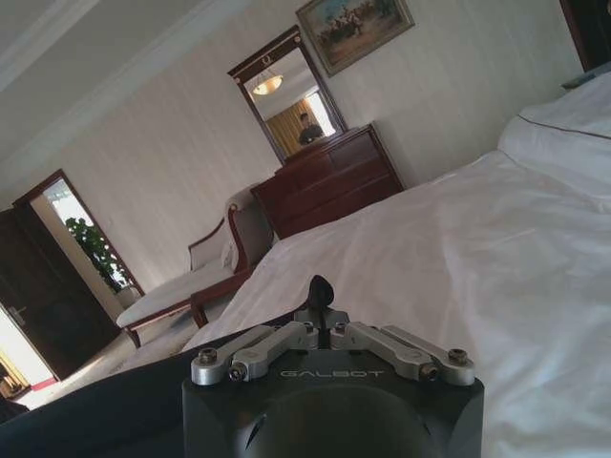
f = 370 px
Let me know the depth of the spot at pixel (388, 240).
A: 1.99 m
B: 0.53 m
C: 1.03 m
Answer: C
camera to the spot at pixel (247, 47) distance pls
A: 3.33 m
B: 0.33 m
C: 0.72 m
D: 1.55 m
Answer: A
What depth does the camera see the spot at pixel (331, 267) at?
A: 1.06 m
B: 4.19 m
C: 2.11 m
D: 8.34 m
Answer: A
